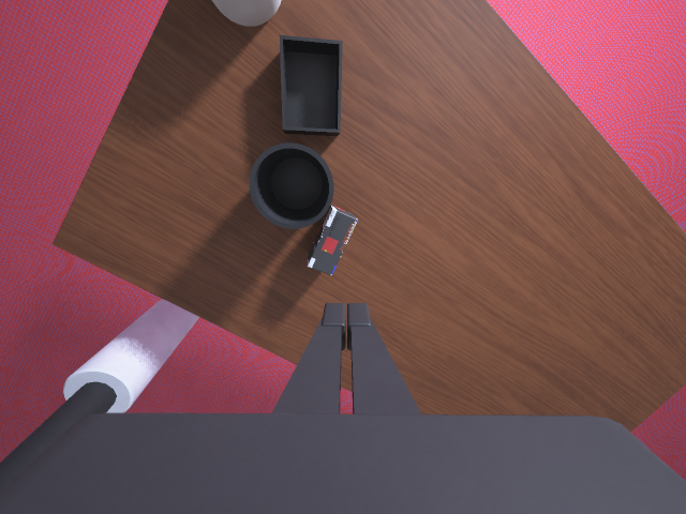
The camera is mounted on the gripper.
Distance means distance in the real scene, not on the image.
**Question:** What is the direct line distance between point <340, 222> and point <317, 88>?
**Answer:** Approx. 6.3 inches

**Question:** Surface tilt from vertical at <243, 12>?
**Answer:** Approx. 3 degrees

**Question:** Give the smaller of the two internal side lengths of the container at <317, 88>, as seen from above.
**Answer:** Approx. 2.3 inches

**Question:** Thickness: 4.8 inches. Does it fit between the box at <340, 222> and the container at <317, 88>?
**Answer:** No

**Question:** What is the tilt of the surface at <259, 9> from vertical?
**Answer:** Approx. 3 degrees

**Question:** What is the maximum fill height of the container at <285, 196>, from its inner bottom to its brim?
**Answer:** Approx. 3.5 inches

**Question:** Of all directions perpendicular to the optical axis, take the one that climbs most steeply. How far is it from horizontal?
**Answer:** Approx. 19 degrees

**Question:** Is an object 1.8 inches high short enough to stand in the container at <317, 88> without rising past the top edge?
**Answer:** No

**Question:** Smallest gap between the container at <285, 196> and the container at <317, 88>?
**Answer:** Approx. 0.8 inches

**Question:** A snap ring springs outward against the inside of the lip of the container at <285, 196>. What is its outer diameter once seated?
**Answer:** Approx. 2.8 inches

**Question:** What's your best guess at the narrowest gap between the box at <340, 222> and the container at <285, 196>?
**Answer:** Approx. 0.4 inches

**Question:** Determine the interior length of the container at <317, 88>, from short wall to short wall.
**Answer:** Approx. 3.2 inches

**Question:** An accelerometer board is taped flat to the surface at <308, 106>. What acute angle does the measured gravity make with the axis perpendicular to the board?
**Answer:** Approx. 0 degrees

